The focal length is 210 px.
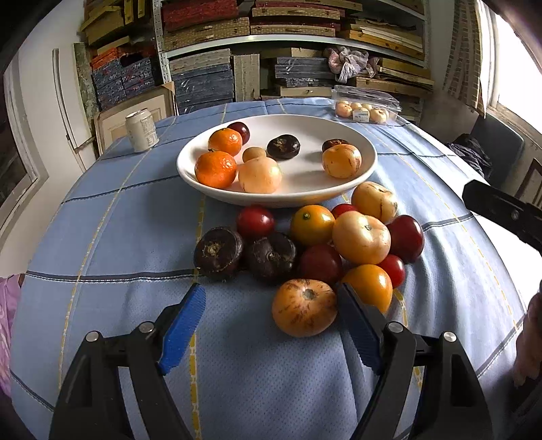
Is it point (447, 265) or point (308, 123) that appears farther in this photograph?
point (308, 123)

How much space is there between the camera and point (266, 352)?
0.394ft

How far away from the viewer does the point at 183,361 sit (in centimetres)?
11.4

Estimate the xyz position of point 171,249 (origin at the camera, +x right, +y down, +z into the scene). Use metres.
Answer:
(-0.096, 0.019, 0.183)

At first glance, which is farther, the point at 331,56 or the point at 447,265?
the point at 331,56

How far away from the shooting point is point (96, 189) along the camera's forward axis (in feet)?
0.902

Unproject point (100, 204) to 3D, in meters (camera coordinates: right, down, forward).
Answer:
(-0.269, -0.040, 0.243)

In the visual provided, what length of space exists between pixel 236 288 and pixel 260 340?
4.6 centimetres

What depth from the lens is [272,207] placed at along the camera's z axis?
0.183 m

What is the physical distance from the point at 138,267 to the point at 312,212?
0.167m

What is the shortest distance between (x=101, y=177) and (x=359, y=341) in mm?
468

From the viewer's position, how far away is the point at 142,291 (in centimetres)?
15.1

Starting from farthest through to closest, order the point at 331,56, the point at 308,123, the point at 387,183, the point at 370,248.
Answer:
the point at 331,56 → the point at 308,123 → the point at 387,183 → the point at 370,248

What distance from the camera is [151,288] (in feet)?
0.506

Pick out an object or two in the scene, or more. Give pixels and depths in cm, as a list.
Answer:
- can (142,132): 33.7 cm
- streaked orange fruit (304,307): 11.3 cm
- white bowl (305,198): 16.7 cm

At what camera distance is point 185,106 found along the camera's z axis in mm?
1114

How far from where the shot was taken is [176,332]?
7.1 cm

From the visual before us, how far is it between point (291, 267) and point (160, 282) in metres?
0.113
